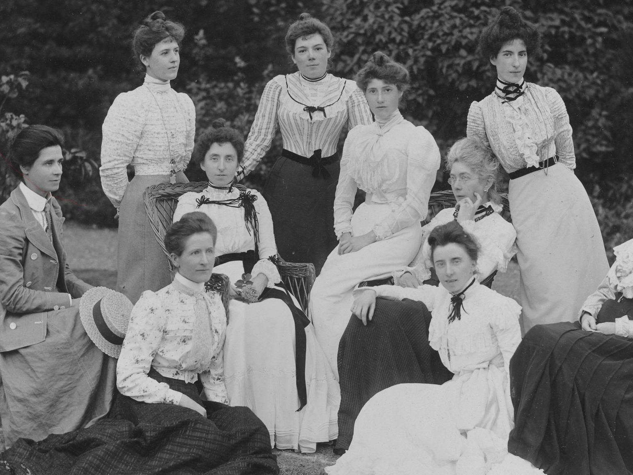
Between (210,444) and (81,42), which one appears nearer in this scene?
(210,444)

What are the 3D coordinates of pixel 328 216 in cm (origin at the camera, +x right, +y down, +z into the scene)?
(7, -12, 484)

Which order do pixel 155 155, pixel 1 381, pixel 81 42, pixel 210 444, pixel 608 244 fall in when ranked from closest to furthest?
pixel 210 444, pixel 1 381, pixel 155 155, pixel 608 244, pixel 81 42

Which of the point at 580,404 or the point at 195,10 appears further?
the point at 195,10

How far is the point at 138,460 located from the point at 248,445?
0.44 metres

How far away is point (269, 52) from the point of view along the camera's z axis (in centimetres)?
971

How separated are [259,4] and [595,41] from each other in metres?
4.00

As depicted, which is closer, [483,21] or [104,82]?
[483,21]

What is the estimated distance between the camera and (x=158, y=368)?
361cm

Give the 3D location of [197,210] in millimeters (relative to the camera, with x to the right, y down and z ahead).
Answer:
(-627, -144, 4285)

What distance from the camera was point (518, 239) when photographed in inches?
165

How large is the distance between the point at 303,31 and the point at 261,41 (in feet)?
17.4

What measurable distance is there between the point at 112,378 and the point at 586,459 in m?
2.15

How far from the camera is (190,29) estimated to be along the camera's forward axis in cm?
990

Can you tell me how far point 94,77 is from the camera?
10.2 meters

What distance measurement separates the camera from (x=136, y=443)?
10.7 ft

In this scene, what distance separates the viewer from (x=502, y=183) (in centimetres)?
439

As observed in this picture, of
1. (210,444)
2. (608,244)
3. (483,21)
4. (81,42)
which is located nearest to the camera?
(210,444)

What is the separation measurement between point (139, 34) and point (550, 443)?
3.09 m

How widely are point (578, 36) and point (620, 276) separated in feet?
15.4

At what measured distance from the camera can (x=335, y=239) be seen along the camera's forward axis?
4913mm

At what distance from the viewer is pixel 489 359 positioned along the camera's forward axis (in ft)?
11.5

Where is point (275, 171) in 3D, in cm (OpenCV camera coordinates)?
(-25, -40, 489)
